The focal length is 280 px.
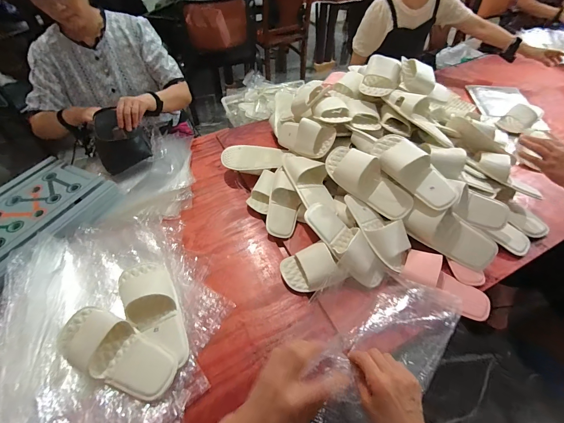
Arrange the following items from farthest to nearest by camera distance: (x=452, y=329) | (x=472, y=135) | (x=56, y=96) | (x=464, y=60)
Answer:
(x=464, y=60) > (x=56, y=96) > (x=472, y=135) > (x=452, y=329)

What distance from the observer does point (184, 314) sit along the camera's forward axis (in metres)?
0.608

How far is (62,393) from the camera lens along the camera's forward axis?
1.595 feet

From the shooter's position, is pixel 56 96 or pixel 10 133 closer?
pixel 56 96

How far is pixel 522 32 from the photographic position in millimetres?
1361

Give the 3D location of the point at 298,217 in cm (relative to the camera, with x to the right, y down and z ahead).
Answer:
(4.5, 1.6, 76.4)

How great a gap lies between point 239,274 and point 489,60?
57.08 inches

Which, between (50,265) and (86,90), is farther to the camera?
(86,90)

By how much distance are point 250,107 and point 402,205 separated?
0.820 m

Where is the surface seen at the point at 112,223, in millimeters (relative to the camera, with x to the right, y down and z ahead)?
(-443, 32, 729)

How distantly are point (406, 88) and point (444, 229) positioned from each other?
0.422m

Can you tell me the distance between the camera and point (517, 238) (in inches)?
28.19

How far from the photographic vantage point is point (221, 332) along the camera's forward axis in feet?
1.956

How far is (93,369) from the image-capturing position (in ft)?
1.656

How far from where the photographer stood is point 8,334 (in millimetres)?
493

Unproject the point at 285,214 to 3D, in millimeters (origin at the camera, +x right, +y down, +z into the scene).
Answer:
(10, 8, 757)

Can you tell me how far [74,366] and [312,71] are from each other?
241.7 cm

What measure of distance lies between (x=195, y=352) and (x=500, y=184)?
0.852 m

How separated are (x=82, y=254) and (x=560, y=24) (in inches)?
89.09

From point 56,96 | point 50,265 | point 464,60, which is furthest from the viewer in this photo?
point 464,60

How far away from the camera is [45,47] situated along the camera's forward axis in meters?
0.891

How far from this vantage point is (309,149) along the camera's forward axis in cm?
78.4

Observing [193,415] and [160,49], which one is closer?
[193,415]
